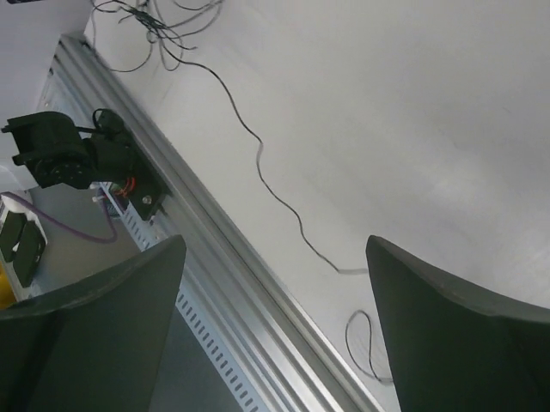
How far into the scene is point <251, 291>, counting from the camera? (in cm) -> 40.9cm
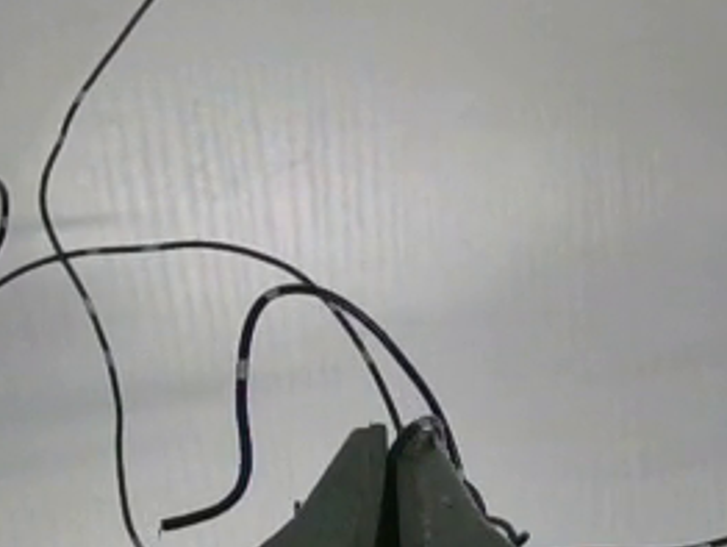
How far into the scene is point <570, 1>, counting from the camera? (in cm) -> 33.6cm
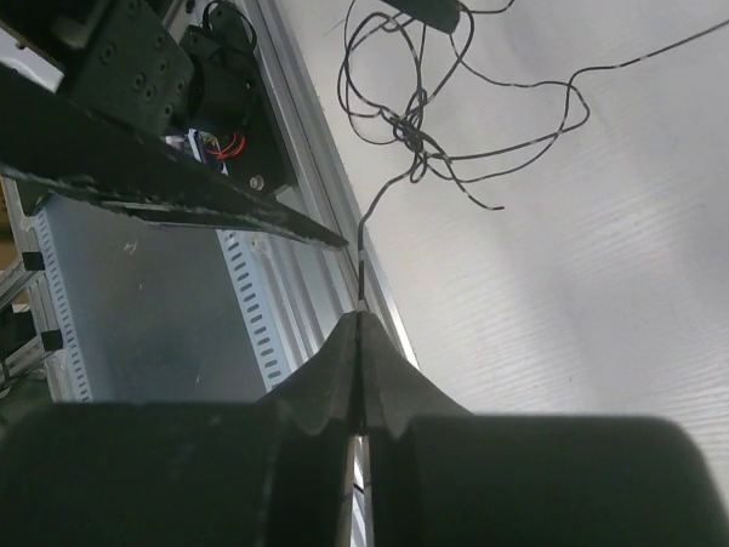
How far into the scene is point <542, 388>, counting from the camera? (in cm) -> 31.6cm
